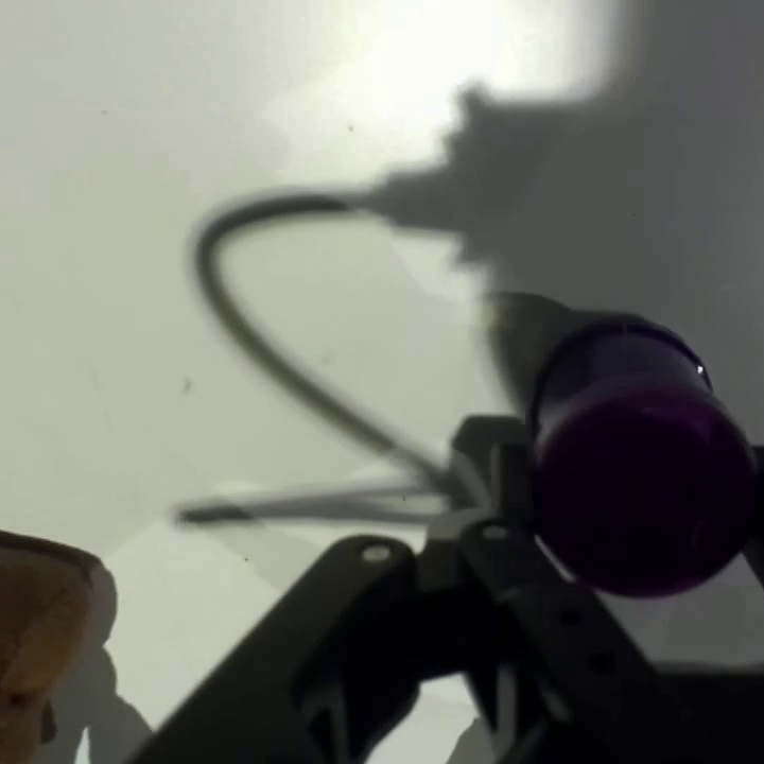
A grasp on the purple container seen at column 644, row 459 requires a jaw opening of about 40 millimetres.
